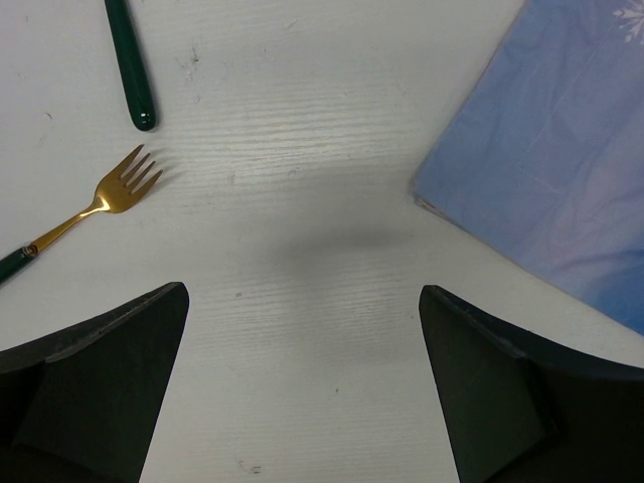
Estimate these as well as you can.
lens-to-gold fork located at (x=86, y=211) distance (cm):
24.3
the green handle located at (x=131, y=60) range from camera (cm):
22.0
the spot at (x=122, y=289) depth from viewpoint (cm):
25.3
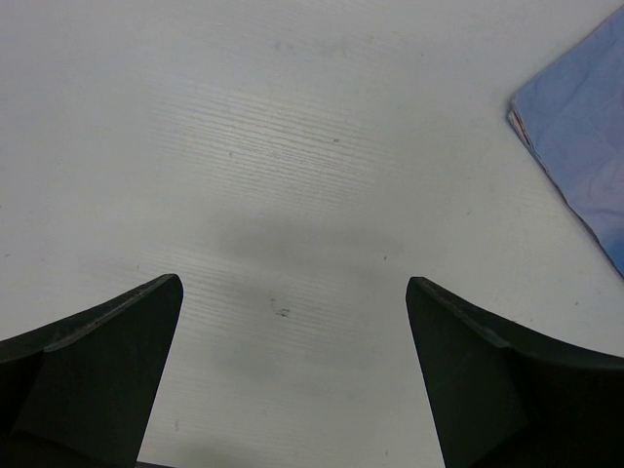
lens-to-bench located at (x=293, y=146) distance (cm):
26.7
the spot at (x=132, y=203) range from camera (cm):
26.2
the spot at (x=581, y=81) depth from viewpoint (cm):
27.7
